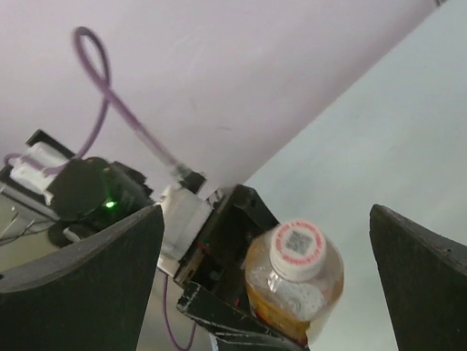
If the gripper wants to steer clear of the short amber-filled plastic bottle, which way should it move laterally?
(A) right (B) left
(B) left
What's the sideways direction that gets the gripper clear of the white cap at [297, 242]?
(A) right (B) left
(B) left
